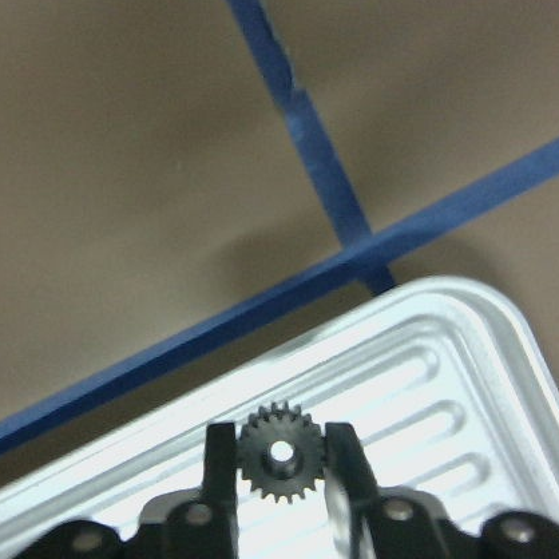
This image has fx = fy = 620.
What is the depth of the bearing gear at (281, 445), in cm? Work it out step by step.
True size ≈ 2.1 cm
Endpoints: (281, 404), (281, 496)
Size in pixels = 496 - 404 = 92 px
Depth = focal length · true size / size in pixels = 620 · 2.1 / 92 = 14.2 cm
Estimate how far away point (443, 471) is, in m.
0.197
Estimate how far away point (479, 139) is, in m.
0.183
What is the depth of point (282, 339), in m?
0.193
